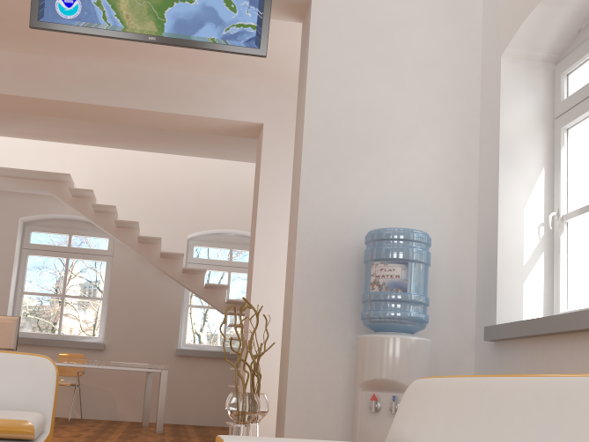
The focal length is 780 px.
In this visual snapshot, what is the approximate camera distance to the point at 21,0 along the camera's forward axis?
6071 millimetres

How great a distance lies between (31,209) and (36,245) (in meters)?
0.56

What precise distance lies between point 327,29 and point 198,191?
6440 millimetres

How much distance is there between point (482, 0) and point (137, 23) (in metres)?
2.22

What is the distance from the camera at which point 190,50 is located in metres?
6.79

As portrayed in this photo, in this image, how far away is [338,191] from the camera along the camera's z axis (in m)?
4.72

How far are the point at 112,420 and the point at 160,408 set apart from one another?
2063 mm

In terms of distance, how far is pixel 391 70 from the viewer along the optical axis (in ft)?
16.2

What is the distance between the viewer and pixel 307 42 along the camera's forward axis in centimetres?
494

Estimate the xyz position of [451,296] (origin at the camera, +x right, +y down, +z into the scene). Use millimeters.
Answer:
(945, 455, 4705)

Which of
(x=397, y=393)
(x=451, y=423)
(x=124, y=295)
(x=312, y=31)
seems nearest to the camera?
(x=451, y=423)

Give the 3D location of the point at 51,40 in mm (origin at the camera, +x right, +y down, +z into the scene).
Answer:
(-2089, -1553, 6749)

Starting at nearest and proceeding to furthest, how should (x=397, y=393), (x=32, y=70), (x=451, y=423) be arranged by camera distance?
(x=451, y=423), (x=397, y=393), (x=32, y=70)

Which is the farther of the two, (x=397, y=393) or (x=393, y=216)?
(x=393, y=216)

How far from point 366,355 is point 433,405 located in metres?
1.83

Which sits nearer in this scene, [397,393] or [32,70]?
[397,393]

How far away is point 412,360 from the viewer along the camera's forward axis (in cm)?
412

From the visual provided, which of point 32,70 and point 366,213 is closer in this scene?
point 366,213

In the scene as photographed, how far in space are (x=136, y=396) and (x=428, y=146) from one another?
689cm

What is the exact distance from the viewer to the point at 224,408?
10575mm

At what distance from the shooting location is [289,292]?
4707 millimetres

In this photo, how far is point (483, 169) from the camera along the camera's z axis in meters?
4.82

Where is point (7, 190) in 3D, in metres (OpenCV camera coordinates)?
(-3.76, -0.40, 10.22)
